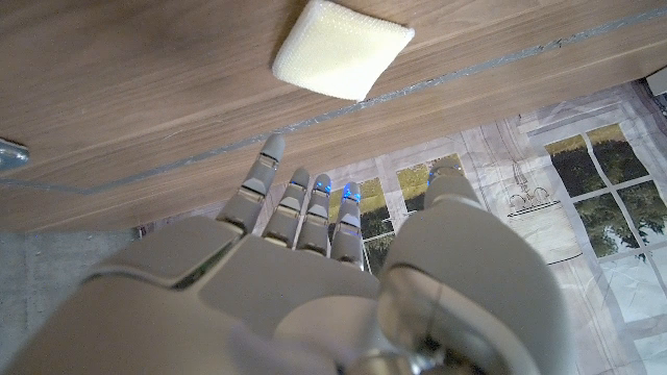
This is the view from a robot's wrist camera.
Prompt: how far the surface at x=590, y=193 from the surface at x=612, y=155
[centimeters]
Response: about 9.6 cm

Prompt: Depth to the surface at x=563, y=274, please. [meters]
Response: about 0.481 m

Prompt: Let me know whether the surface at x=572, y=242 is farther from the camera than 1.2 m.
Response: no

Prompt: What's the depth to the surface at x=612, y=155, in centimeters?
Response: about 50.8 cm

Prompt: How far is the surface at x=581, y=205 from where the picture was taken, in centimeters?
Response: about 49.6 cm

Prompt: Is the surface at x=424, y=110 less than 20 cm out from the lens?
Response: no

